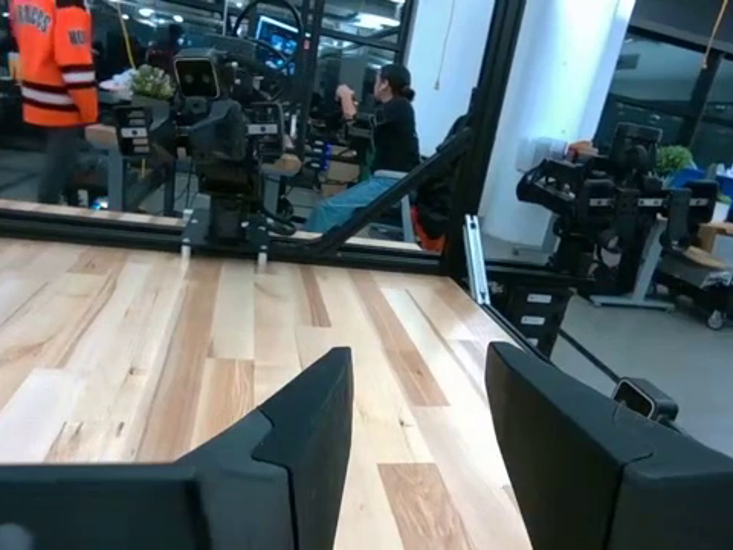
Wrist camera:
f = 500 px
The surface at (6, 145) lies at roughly 14.9 feet from the camera.
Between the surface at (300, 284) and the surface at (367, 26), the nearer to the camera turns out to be the surface at (300, 284).
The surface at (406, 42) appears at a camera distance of 15.1 feet.
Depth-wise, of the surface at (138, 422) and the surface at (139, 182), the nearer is the surface at (138, 422).
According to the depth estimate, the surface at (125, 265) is 2.2 feet from the camera.
